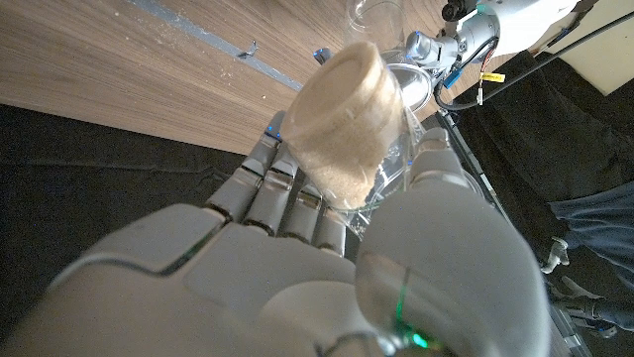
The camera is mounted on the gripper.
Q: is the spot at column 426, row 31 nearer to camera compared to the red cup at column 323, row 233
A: no red cup visible
